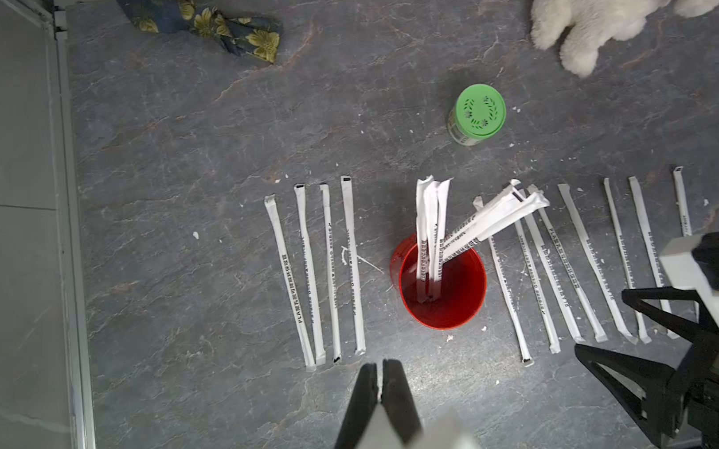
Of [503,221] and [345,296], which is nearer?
[503,221]

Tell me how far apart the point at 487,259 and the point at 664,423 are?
0.237 m

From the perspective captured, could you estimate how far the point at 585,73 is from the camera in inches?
16.40

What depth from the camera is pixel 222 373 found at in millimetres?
422

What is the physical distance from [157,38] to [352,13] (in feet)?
0.920

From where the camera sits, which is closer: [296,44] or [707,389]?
[707,389]

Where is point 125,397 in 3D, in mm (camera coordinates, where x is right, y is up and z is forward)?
(-304, -212, 423)

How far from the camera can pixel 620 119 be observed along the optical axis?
0.429 m

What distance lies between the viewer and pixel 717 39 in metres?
0.434

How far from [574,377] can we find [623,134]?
1.158 feet

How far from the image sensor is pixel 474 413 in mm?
416

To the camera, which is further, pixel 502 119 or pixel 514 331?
pixel 514 331

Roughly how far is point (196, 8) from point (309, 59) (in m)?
0.151

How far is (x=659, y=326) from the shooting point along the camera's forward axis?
41.8cm

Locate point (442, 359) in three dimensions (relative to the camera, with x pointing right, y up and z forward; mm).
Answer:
(119, -178, 419)

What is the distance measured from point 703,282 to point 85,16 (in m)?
0.743

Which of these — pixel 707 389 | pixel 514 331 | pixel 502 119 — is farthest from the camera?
pixel 514 331

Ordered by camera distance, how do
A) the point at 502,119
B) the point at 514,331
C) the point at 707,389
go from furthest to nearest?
the point at 514,331 > the point at 502,119 > the point at 707,389

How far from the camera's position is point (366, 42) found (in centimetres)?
43.6

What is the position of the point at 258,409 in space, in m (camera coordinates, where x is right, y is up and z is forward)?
(-0.133, -0.232, 0.420)

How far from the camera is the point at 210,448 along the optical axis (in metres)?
0.419

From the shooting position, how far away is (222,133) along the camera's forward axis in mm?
433

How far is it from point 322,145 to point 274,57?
0.442ft
